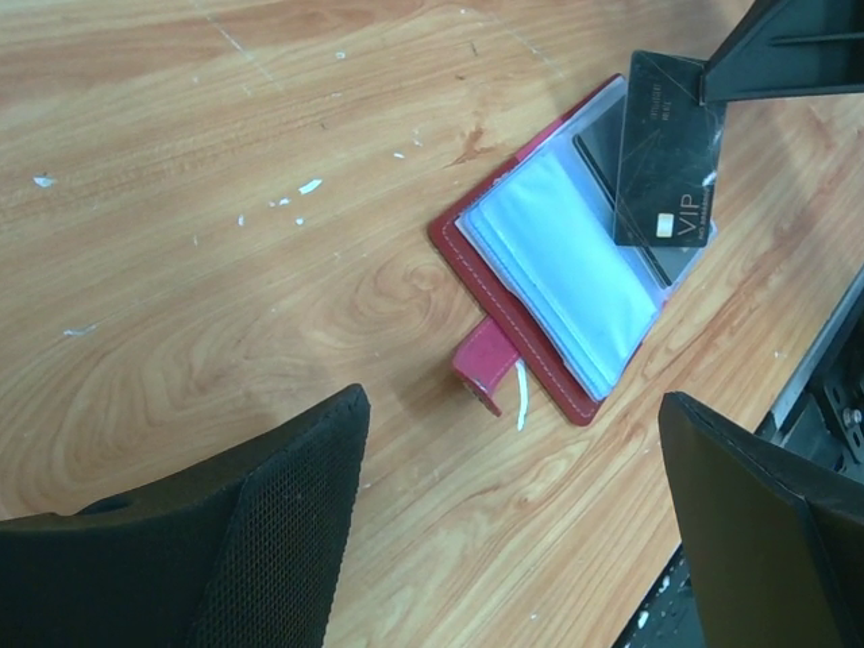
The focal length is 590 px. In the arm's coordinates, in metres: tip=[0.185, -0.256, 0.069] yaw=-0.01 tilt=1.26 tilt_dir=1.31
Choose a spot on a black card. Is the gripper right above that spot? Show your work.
Black card: at (672, 127)
Going straight down, the gripper lands at: (404, 427)
Gap right in the image ~ 0.102 m
Gap up in the image ~ 0.142 m
Image right, in the arm's axes = (cos(yaw), sin(yaw)) = (cos(-0.01), sin(-0.01)) = (1.000, -0.010)
Image up, in the arm's axes = (-sin(yaw), cos(yaw)) = (0.010, 1.000)
Move = gap right * image right + gap up * image up = 0.102 * (1.000, -0.010) + 0.142 * (0.010, 1.000) = (0.103, 0.141) m
New position = tip + move = (0.185, -0.256) + (0.103, 0.141) = (0.288, -0.115) m
Length of the move = sqrt(0.103**2 + 0.141**2) = 0.175 m
Lined up (within 0.02 m)? 0.175 >= 0.02, so no
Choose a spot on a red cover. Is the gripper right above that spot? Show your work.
Red cover: at (505, 309)
Going straight down, the gripper lands at: (404, 427)
Gap right in the image ~ 0.035 m
Gap up in the image ~ 0.048 m
Image right, in the arm's axes = (cos(yaw), sin(yaw)) = (cos(-0.01), sin(-0.01)) = (1.000, -0.010)
Image up, in the arm's axes = (-sin(yaw), cos(yaw)) = (0.010, 1.000)
Move = gap right * image right + gap up * image up = 0.035 * (1.000, -0.010) + 0.048 * (0.010, 1.000) = (0.035, 0.048) m
New position = tip + move = (0.185, -0.256) + (0.035, 0.048) = (0.220, -0.208) m
Length of the move = sqrt(0.035**2 + 0.048**2) = 0.059 m
Lined up (within 0.02 m)? 0.059 >= 0.02, so no
